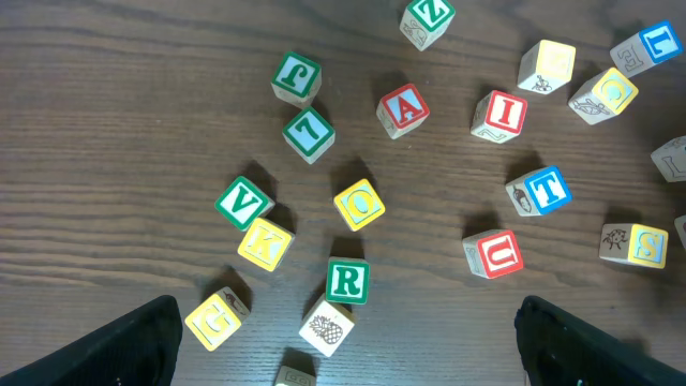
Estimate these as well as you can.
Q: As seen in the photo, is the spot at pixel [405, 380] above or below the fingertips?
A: below
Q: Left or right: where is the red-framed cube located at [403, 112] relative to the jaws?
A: right
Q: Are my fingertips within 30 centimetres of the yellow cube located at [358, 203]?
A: yes
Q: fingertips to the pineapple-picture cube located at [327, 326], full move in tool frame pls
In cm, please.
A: left: 1.2 centimetres, down: 12.3 centimetres, forward: 11.1 centimetres
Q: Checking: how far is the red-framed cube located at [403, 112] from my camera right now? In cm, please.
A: 26.8 centimetres
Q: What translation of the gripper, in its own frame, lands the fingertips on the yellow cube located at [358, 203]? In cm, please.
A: right: 1.0 centimetres, down: 4.8 centimetres, forward: 15.9 centimetres
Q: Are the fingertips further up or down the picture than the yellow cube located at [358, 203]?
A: down
